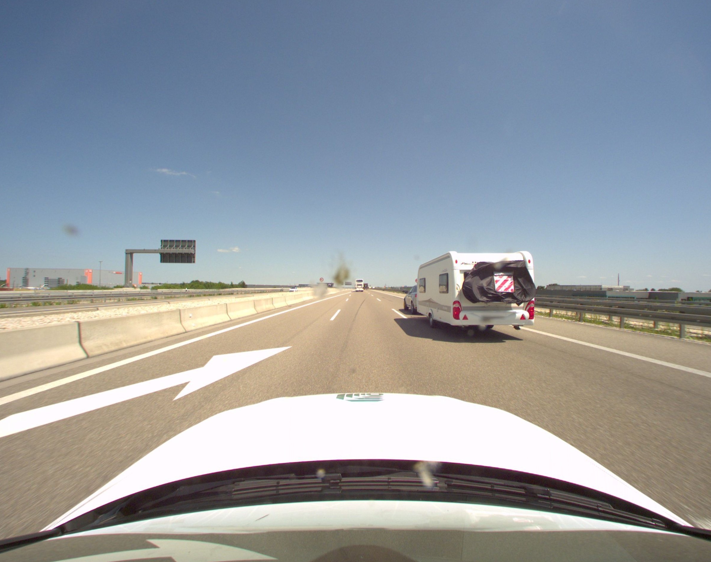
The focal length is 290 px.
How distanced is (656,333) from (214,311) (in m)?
16.1

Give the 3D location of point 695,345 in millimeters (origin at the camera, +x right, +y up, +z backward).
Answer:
(8613, -1608, -7297)

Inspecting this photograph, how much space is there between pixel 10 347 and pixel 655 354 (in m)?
12.8

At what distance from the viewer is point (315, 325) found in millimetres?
11279

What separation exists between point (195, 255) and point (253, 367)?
5085cm

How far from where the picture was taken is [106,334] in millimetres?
7004

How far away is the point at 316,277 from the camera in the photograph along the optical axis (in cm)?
5572

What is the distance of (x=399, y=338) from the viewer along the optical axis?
27.2 feet

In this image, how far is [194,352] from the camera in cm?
682

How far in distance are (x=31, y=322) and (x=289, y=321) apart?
765 centimetres

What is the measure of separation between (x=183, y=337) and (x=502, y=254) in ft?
30.7

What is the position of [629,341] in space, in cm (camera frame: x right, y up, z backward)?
(740, -163, -778)

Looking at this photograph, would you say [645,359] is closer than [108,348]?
Yes

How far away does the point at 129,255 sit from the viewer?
49.0m

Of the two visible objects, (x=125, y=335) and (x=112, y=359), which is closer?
(x=112, y=359)

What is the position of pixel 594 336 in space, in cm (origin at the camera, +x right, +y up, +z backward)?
(707, -163, -851)

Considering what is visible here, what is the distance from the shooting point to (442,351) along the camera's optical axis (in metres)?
6.69

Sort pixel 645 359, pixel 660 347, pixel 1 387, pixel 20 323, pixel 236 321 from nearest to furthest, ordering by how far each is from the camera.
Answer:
pixel 1 387
pixel 645 359
pixel 20 323
pixel 660 347
pixel 236 321

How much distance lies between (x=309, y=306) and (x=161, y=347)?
15533 mm

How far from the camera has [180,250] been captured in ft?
158

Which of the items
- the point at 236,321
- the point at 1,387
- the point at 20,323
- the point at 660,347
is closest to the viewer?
the point at 1,387

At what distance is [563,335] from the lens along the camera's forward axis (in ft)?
29.0

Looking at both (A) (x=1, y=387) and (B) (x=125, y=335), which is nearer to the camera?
(A) (x=1, y=387)
